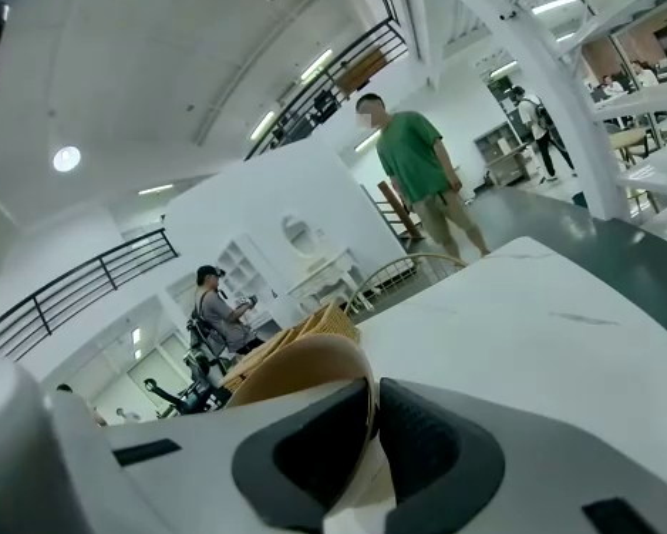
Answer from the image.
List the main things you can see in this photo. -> There are several people, a white tabletop, a tan cup-like object between dark gripper jaws, woven wicker items, a white vanity with a mirror, shelves, and black railings.
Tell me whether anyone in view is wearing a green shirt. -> Yes, a standing person is wearing a green shirt.
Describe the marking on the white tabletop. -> Faint grey, marble-like veins
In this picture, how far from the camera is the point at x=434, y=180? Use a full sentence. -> As far as I can tell, the point at x=434, y=180 is 1.33m from the camera.
